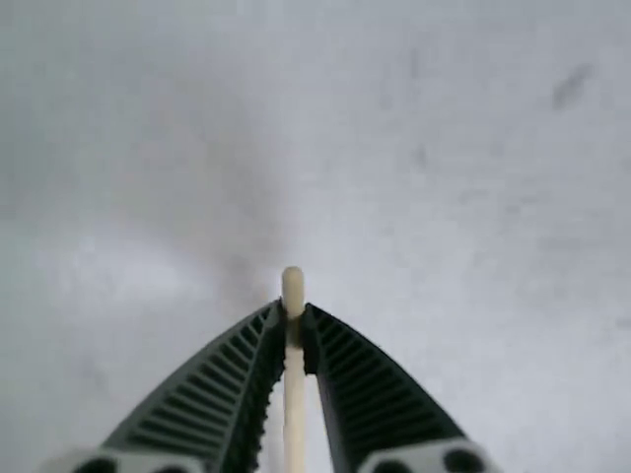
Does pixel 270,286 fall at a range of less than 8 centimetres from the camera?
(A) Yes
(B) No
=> B
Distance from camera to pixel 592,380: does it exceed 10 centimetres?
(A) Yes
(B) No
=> A
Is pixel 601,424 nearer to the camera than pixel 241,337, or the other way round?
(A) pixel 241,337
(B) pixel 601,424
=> A
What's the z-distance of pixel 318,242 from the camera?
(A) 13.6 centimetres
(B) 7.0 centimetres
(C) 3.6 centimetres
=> A
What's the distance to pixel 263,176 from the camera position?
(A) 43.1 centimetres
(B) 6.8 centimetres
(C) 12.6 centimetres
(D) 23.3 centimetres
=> C
